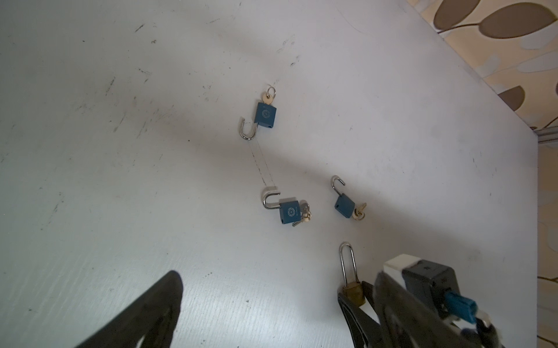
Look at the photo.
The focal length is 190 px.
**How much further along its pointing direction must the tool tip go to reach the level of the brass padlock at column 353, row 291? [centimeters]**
10.8 centimeters

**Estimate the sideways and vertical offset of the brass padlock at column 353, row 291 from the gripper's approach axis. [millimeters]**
105 millimeters to the right, then 167 millimeters down

